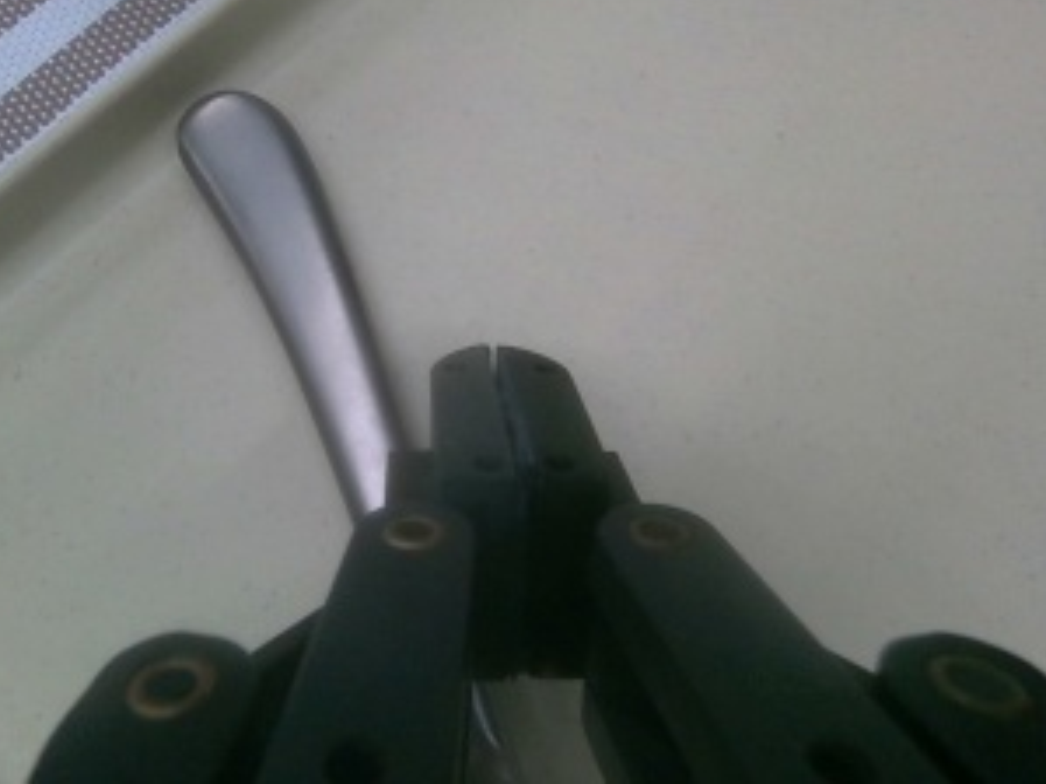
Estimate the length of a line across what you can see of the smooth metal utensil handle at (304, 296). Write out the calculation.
Actual span ≈ 1.4 cm
Opposite edges: (270, 313), (353, 274)
Span in pixels = sqrt((353 - 270)^2 + (313 - 274)^2) = 92 px
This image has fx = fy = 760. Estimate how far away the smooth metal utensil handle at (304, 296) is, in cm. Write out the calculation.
Depth = focal length * actual span / span in pixels = 760 * 1.4 / 92 = 11.6 cm
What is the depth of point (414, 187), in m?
0.13
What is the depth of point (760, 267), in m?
0.12
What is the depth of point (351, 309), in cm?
11.9
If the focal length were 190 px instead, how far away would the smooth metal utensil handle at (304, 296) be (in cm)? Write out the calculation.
Depth = focal length * actual span / span in pixels = 190 * 1.4 / 92 = 2.9 cm
